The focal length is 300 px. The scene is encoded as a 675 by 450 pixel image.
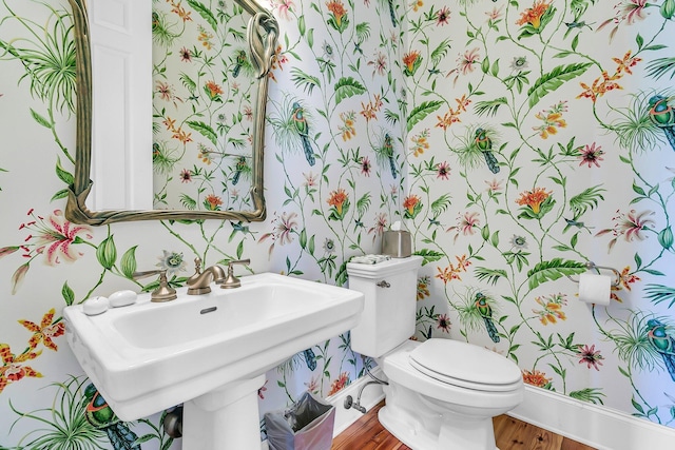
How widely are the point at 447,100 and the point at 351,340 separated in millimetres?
1479

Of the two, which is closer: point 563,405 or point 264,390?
point 264,390

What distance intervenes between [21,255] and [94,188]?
0.71 feet

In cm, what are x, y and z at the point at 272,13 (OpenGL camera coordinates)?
(-26, 86, -122)

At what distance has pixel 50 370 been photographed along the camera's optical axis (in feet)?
2.45

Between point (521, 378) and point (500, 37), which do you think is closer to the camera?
point (521, 378)

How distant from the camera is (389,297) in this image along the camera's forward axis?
4.93 ft

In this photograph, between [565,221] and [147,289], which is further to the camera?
[565,221]

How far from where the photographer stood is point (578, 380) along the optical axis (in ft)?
4.73

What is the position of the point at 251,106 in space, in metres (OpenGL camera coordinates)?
(-0.33, 0.45, -1.15)

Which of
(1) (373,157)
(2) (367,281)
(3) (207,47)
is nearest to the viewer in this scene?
(3) (207,47)

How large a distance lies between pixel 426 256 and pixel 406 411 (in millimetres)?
868

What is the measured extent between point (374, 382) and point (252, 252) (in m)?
1.06

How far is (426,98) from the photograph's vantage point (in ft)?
6.23

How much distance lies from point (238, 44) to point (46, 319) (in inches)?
40.4

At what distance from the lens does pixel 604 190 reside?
54.0 inches

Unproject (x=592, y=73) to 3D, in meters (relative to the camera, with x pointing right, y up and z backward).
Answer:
(1.17, 0.70, -1.39)

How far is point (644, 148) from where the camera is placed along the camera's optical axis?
128 centimetres

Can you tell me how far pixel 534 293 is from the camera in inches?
60.9

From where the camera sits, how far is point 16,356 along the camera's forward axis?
27.7 inches

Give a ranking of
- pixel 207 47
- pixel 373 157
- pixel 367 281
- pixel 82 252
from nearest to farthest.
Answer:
1. pixel 82 252
2. pixel 207 47
3. pixel 367 281
4. pixel 373 157

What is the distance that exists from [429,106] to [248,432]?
187cm

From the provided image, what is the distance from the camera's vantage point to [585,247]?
142 cm
